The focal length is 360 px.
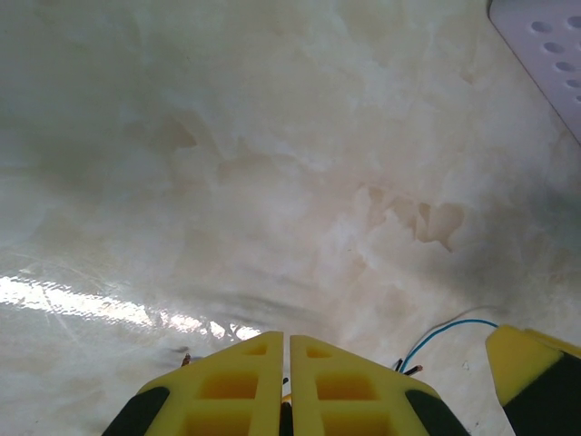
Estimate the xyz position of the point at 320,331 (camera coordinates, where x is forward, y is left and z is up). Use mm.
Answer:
(185, -19, -57)

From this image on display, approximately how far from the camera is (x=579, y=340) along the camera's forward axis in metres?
0.337

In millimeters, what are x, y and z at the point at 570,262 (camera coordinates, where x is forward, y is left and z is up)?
(283, -230, -33)

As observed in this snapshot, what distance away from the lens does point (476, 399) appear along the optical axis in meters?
0.283

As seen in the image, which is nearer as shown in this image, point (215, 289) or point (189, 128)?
point (189, 128)

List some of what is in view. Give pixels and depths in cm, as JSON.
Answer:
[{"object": "lavender basket", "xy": [545, 45], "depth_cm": 16.5}]

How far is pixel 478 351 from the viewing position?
262mm

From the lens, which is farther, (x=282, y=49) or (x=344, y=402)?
(x=282, y=49)

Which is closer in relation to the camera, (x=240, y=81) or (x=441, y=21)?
(x=240, y=81)

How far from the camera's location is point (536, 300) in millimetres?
277

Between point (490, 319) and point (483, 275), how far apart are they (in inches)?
1.72

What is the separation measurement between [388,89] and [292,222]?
73 mm

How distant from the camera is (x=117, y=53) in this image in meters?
0.111

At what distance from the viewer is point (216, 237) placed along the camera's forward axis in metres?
0.144

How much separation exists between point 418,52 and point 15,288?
7.27 inches

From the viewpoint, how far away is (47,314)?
0.125 meters

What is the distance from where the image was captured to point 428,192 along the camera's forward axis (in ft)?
0.621
